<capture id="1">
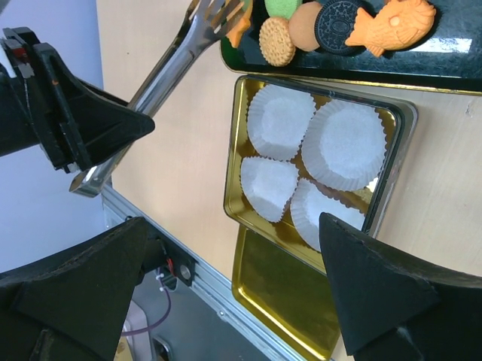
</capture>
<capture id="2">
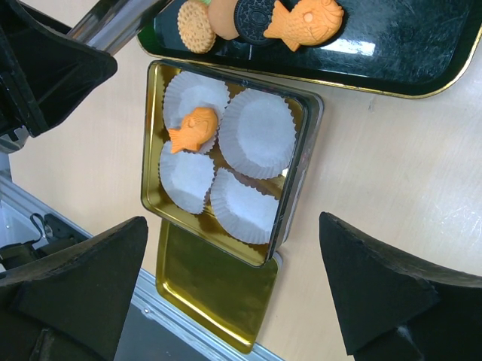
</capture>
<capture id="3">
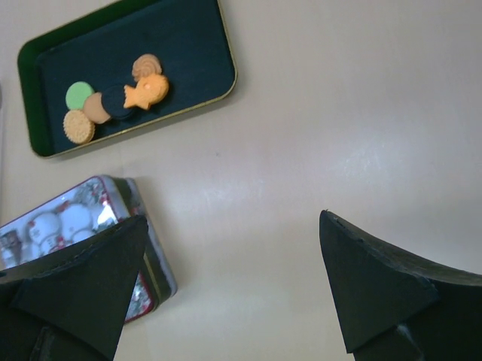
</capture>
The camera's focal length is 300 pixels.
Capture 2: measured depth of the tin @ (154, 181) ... 361 mm
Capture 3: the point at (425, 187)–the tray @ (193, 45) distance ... 337 mm
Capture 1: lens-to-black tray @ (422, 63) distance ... 237 mm
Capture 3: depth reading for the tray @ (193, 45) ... 398 mm
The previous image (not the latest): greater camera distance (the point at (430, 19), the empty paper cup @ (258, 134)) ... The empty paper cup @ (258, 134)
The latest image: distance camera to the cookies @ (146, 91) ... 387 mm
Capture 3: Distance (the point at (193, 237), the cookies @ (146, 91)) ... 199 mm
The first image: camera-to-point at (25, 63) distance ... 202 mm
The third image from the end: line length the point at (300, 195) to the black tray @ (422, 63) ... 165 mm
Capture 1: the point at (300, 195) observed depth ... 329 mm
